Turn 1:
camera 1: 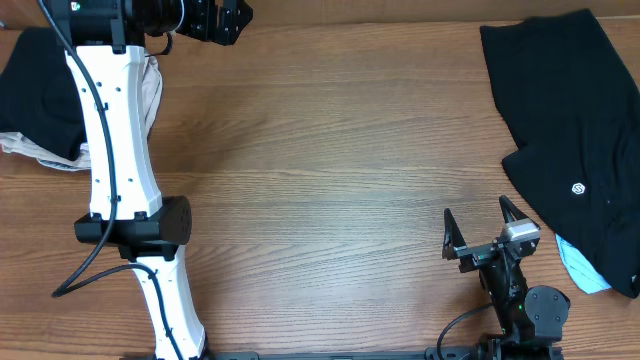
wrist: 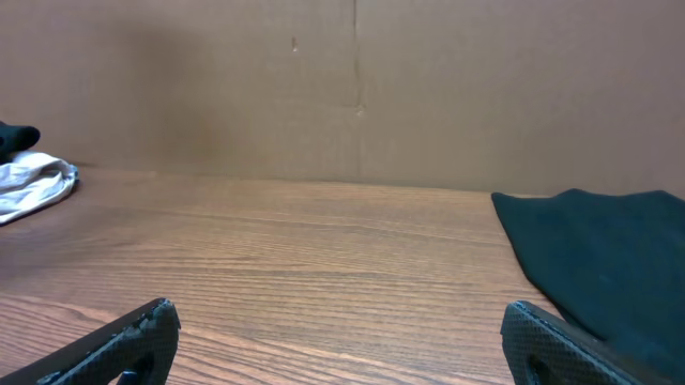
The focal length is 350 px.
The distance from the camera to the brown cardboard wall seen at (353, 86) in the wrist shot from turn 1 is 57.7 centimetres.
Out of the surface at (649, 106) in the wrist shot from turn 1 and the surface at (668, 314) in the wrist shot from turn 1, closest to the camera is the surface at (668, 314) in the wrist shot from turn 1.
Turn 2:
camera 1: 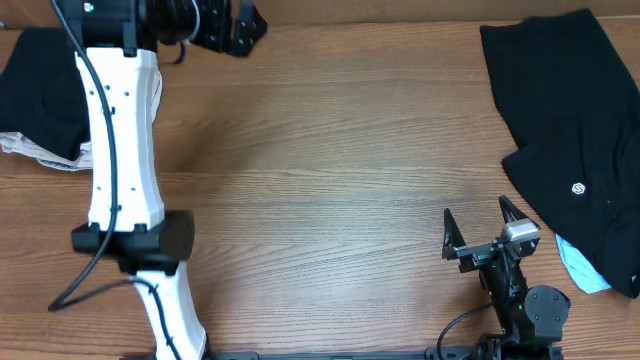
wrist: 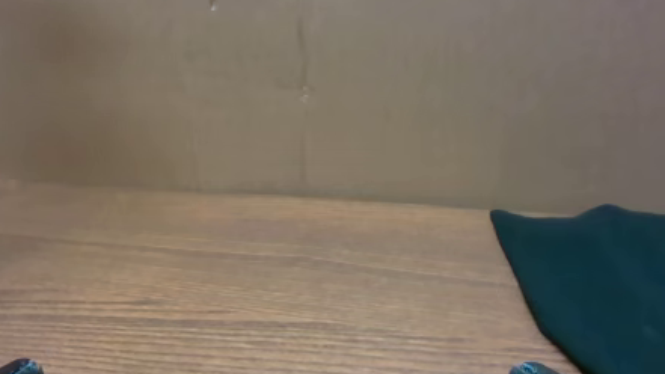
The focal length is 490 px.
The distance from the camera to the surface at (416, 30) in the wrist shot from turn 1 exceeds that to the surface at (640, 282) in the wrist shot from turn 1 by 16.0 centimetres.
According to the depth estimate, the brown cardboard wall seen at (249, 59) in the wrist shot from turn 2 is 58.6 centimetres from the camera.
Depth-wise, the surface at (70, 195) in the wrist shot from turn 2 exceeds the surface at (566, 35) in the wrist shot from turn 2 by 9.3 centimetres.
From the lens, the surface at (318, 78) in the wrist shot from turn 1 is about 58.2 centimetres away.
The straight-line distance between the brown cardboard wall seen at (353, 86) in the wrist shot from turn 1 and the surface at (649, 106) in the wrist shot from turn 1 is 44.1 centimetres.
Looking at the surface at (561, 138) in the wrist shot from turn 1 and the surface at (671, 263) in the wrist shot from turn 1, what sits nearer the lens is the surface at (671, 263) in the wrist shot from turn 1.
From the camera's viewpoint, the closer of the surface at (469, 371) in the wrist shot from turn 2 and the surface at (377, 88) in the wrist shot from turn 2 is the surface at (469, 371) in the wrist shot from turn 2.
